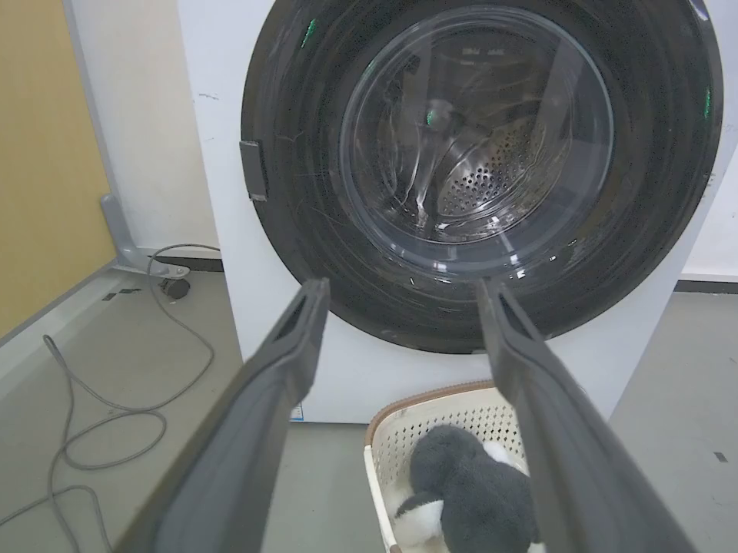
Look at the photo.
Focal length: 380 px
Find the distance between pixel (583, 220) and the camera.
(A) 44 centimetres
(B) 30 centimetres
(A) 44 centimetres
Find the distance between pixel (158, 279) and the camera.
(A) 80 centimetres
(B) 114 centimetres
(B) 114 centimetres
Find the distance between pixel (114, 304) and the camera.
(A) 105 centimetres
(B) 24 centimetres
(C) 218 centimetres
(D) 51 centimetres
(A) 105 centimetres
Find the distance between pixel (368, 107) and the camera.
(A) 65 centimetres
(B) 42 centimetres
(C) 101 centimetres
(B) 42 centimetres
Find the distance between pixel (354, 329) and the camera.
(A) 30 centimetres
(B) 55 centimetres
(B) 55 centimetres
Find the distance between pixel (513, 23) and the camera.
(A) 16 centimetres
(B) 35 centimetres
(B) 35 centimetres
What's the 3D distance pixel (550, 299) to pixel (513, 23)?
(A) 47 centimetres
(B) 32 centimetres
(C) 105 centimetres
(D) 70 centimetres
(B) 32 centimetres
